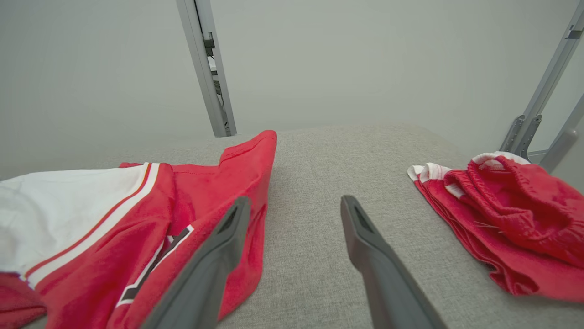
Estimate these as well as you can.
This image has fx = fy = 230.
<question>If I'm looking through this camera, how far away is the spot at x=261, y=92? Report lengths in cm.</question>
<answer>Maybe 61.6 centimeters.</answer>
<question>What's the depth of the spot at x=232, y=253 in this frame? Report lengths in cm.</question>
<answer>Looks like 8.2 centimeters.</answer>
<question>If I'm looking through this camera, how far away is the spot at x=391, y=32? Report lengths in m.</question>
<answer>0.555 meters.</answer>
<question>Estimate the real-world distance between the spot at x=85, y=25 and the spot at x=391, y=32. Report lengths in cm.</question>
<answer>71.6 centimeters</answer>
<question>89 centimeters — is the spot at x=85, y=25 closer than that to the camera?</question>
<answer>yes</answer>
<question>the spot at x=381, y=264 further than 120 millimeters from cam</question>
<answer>no</answer>
